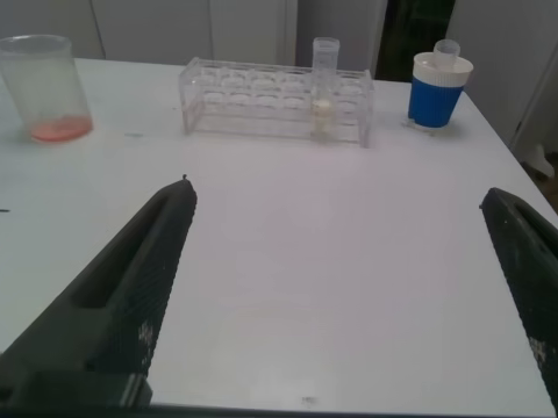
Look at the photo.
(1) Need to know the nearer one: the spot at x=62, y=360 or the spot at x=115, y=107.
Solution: The spot at x=62, y=360
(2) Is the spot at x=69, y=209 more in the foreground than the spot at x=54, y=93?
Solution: Yes
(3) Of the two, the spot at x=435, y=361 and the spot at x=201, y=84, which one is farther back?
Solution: The spot at x=201, y=84
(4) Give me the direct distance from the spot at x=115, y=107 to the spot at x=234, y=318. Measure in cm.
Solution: 40 centimeters
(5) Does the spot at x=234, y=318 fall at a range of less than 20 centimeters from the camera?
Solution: No
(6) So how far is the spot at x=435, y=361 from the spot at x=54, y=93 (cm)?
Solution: 47 centimeters
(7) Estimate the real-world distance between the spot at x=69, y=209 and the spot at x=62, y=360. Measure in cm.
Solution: 36 centimeters
